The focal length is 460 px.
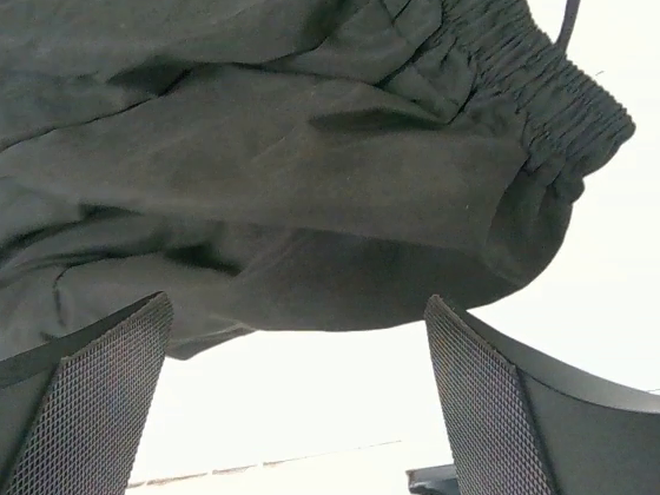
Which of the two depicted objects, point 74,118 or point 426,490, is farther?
point 426,490

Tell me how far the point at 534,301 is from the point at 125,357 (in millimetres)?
194

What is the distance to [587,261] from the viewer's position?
0.710ft

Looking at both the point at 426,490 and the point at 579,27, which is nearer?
the point at 579,27

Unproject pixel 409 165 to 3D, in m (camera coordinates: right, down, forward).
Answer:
(0.031, -0.032, 0.184)

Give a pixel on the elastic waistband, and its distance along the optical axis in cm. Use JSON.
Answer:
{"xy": [528, 72], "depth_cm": 18.0}

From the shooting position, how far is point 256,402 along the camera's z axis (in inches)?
12.85

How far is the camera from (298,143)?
0.624 feet

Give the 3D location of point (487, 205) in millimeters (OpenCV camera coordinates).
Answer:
(62, -17, 185)

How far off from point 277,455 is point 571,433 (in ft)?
1.020

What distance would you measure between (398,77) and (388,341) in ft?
0.487

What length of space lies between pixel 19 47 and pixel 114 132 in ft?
0.190

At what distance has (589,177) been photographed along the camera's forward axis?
202 mm

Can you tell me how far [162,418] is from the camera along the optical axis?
0.370m

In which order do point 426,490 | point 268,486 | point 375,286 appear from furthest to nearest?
point 268,486
point 426,490
point 375,286

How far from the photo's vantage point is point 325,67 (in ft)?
0.626

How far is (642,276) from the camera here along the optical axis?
211 mm

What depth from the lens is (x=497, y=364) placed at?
0.306 ft
